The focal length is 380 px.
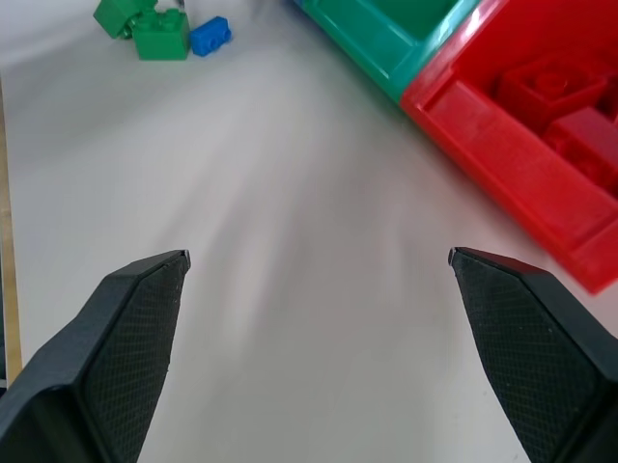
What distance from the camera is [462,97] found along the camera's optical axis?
6.81 inches

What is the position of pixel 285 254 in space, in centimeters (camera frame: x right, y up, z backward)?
(-0.8, -1.1, -16.9)

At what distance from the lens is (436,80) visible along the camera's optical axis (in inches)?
7.03

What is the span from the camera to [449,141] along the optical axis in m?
0.17

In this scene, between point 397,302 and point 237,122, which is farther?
point 237,122

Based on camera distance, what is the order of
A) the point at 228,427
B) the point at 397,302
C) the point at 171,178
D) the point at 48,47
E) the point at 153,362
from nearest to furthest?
the point at 153,362 → the point at 228,427 → the point at 397,302 → the point at 171,178 → the point at 48,47

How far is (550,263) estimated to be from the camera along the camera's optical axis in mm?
165

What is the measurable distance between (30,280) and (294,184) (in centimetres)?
12.3

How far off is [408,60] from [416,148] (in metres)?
0.04

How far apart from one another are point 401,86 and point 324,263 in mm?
100

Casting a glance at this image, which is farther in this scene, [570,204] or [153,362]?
[570,204]

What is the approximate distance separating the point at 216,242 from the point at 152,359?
9.8 centimetres

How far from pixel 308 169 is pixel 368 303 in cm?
8.0

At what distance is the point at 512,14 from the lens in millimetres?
167

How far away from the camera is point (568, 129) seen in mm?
150

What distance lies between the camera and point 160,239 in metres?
0.17

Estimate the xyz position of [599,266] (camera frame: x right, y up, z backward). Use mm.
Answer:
(103, -13, -132)

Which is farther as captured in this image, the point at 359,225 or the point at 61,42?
the point at 61,42

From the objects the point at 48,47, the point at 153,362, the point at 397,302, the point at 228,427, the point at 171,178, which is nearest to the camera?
the point at 153,362

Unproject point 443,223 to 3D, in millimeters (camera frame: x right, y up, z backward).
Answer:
(65, 3, -178)

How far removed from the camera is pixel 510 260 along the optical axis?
8.6 centimetres

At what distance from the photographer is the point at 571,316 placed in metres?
0.06

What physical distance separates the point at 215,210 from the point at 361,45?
12.4cm
